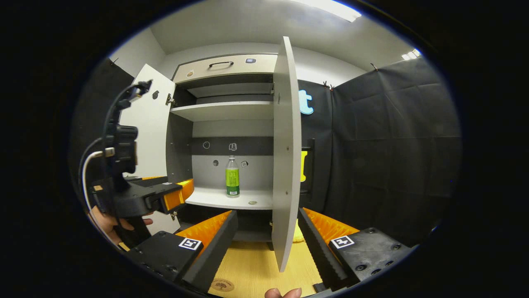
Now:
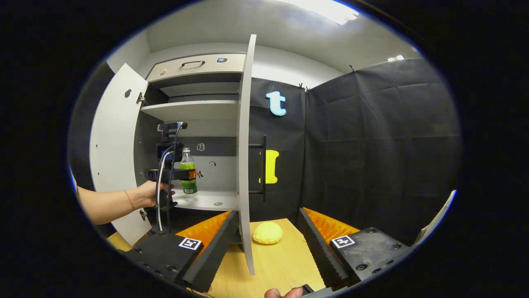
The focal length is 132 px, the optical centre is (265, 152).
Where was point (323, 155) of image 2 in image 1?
[351, 154]
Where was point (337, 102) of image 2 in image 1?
[363, 100]
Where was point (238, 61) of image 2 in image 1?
[267, 62]
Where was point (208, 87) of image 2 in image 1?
[237, 88]
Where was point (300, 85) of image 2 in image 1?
[324, 83]
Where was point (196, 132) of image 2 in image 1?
[227, 132]
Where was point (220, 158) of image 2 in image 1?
[253, 158]
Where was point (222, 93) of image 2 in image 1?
[251, 93]
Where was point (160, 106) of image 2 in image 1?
[191, 107]
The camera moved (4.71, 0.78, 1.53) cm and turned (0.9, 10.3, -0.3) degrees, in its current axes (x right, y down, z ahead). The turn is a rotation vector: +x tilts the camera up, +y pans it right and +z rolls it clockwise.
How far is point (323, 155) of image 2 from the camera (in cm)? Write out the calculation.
Match in image 1: (351, 154)
Lens distortion: too large to triangulate
Depth ≈ 98.6 cm
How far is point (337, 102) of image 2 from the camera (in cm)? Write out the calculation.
Match in image 1: (363, 100)
Lens distortion: too large to triangulate
Depth ≈ 87.0 cm
